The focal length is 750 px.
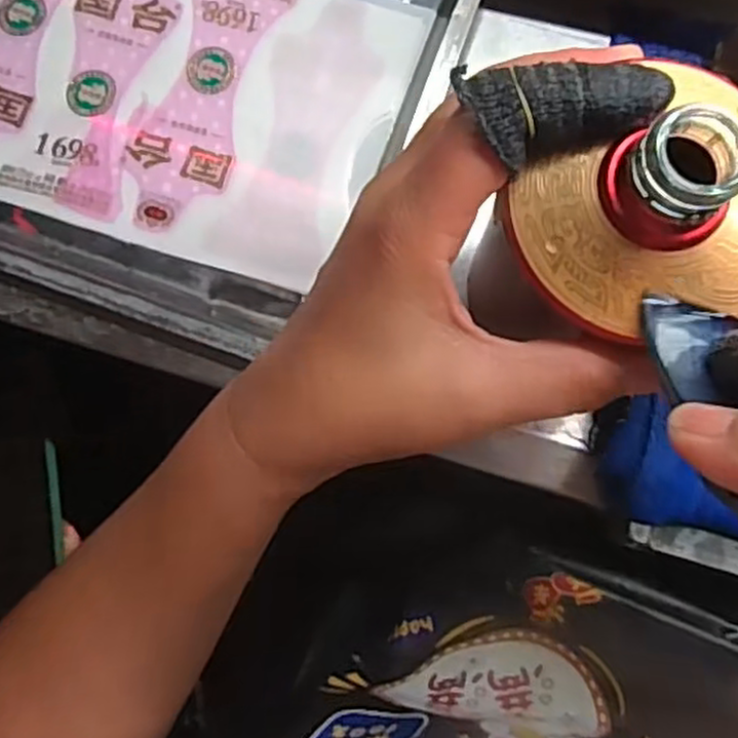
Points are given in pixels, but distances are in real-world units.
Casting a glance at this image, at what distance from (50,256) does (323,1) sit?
192mm

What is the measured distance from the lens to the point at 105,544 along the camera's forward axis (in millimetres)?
293

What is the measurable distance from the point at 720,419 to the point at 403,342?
0.082 metres

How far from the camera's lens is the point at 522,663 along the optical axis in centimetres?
32.9

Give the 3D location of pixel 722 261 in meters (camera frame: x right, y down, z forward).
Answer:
(0.093, -0.030, 0.191)

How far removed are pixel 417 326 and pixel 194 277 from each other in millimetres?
202

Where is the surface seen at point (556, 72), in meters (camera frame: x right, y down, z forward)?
(0.049, -0.078, 0.182)

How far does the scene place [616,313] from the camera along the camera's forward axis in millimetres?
197

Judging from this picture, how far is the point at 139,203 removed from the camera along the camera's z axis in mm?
384

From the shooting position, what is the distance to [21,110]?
0.392 metres

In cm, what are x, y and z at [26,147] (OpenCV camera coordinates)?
(-18.1, -12.1, 39.1)

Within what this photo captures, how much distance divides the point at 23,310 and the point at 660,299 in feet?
1.027

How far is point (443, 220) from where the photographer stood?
0.642ft

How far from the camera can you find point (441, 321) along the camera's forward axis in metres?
0.208

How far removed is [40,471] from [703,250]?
18.92 inches

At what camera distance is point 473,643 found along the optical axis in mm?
348

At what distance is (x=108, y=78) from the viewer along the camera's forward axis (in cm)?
38.9

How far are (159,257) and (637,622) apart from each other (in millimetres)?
271
